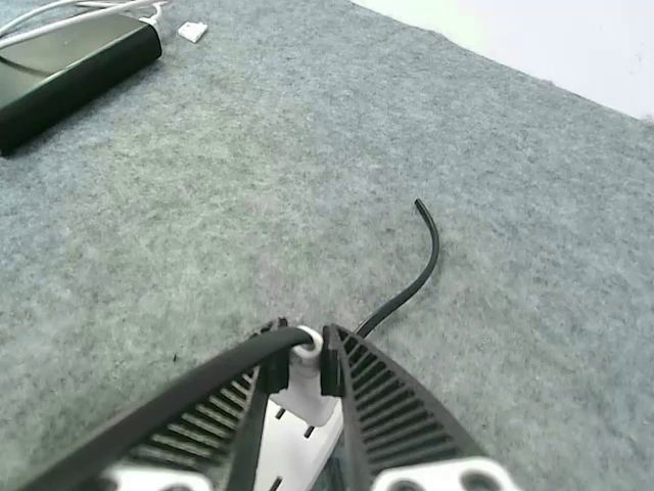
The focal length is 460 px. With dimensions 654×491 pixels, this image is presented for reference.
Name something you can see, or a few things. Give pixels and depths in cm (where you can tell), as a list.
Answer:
- small white two-prong plug (304, 356): 12.2 cm
- white socket block (298, 423)
- black cable (434, 257)

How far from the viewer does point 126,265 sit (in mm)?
224

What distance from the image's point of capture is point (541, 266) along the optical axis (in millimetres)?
241

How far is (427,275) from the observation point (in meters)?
0.227

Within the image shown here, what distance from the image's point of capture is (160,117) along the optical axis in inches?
11.69

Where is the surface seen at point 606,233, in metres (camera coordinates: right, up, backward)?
(0.151, 0.007, -0.259)

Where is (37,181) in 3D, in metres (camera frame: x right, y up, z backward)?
(-0.165, 0.036, -0.255)

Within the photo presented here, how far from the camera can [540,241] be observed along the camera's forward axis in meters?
0.252

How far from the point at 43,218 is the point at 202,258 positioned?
8.7cm

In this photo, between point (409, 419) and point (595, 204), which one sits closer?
point (409, 419)

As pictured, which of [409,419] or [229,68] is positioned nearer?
[409,419]

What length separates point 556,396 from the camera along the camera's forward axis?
0.198 meters

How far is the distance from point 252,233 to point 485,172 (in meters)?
0.148

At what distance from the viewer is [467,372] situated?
0.201 metres

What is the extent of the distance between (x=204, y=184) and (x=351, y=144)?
9.4 cm

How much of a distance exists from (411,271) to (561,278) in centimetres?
7.8

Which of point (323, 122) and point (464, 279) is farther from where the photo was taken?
point (323, 122)

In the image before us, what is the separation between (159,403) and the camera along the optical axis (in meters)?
0.081
